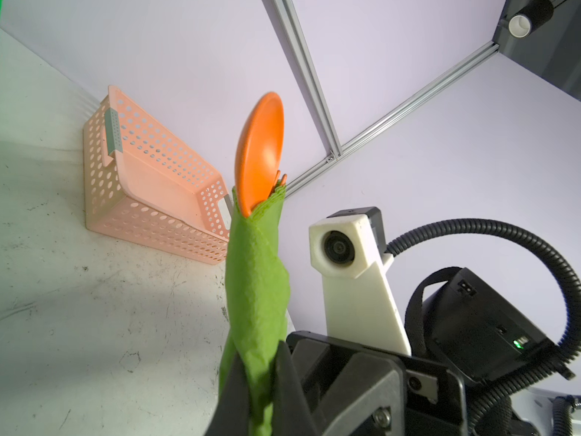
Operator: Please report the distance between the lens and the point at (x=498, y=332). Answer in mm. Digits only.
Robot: 178
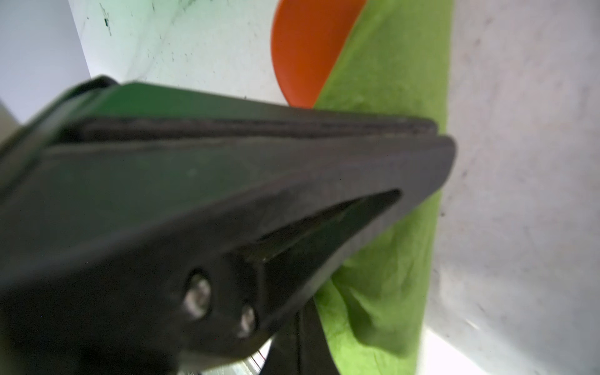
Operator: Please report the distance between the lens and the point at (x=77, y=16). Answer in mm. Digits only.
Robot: 300
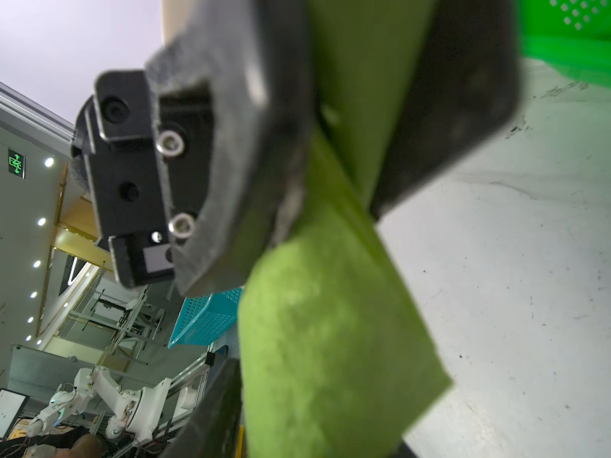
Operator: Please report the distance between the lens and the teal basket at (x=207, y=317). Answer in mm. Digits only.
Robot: 598
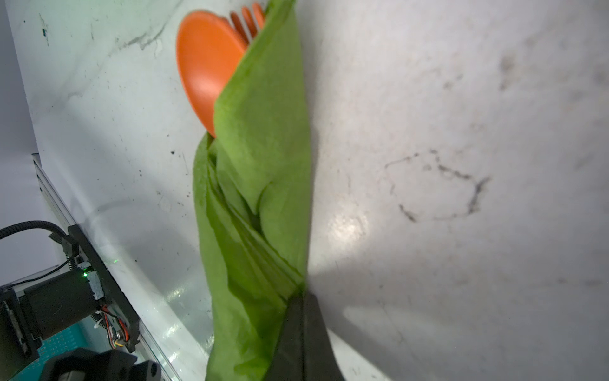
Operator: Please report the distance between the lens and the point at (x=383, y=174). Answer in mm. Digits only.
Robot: 68
